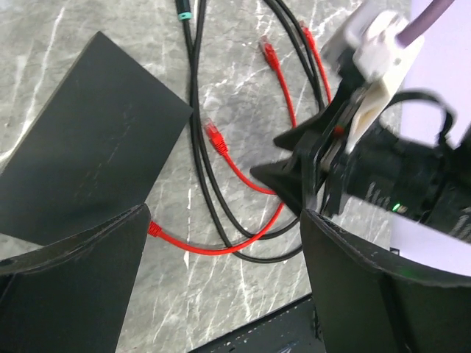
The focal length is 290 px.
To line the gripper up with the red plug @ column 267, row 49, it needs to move 0.043 m to the right.
